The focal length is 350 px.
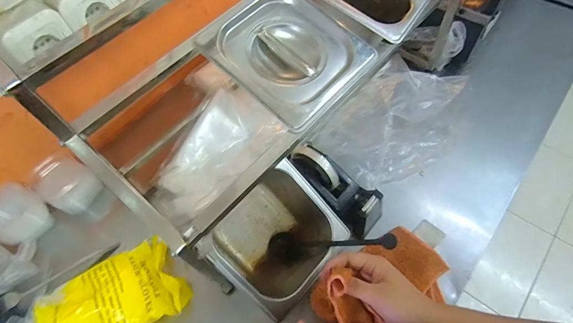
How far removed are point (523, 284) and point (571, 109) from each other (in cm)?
83.3

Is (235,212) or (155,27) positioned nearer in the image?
(235,212)

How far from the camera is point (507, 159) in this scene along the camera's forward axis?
62.8 centimetres

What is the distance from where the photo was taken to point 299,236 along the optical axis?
557 mm

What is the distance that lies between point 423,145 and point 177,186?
1.471 feet

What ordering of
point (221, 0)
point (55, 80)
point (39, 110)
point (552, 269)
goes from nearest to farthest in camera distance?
point (39, 110), point (55, 80), point (221, 0), point (552, 269)

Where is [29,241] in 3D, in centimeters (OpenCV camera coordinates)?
(-43.2, 13.4, 58.3)

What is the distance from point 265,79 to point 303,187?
0.512ft

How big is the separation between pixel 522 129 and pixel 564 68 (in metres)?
0.176

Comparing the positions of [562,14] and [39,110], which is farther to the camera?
[562,14]

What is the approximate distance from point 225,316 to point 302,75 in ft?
1.194

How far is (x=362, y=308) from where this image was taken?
15.07 inches

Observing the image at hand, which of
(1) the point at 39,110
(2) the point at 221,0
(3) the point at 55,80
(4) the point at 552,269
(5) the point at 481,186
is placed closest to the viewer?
(1) the point at 39,110

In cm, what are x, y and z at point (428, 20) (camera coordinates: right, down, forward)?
(27.2, -27.1, 66.6)

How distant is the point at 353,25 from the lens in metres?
0.462

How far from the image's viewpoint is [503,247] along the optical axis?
1.384m

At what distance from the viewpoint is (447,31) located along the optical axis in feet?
2.150

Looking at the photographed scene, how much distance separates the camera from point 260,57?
44.2 centimetres

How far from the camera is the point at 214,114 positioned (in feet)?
2.103

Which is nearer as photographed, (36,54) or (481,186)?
(36,54)

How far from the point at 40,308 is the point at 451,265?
59.1 centimetres

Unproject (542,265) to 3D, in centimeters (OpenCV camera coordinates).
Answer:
(97.8, 39.6, 132.4)

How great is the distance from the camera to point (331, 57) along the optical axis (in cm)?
44.4
